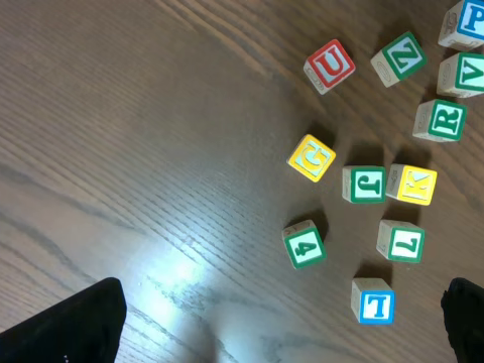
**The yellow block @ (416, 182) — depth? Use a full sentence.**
Relative to the camera, the yellow block @ (416, 182) sits at a depth of 27.5cm.

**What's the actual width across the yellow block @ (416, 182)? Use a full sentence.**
The breadth of the yellow block @ (416, 182) is about 2.9cm.

